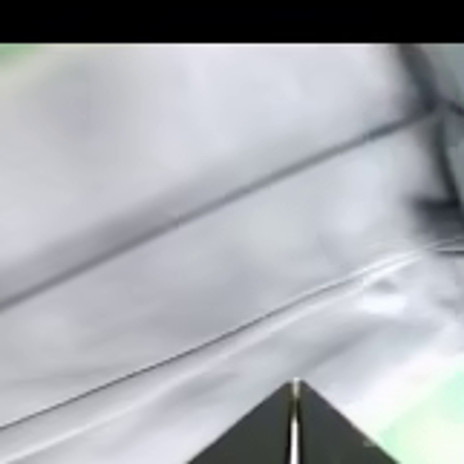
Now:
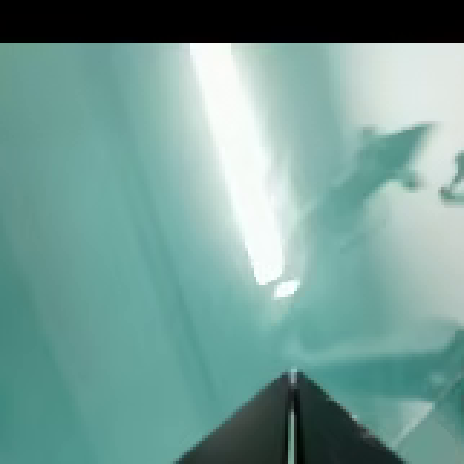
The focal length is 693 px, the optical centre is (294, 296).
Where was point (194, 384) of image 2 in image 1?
out of view
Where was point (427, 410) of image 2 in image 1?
out of view
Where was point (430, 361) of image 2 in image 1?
out of view
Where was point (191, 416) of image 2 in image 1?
out of view
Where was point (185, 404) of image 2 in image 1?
out of view
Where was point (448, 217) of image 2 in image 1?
out of view
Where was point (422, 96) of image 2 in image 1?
out of view
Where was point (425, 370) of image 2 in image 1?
out of view
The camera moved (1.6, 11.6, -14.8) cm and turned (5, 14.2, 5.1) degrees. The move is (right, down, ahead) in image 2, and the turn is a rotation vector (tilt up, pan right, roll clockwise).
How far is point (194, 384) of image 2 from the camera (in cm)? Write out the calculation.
Match in image 1: out of view, so can't triangulate
Estimated depth ~ 44.0 cm
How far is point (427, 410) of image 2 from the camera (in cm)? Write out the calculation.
Match in image 1: out of view, so can't triangulate
Estimated depth ~ 63.8 cm
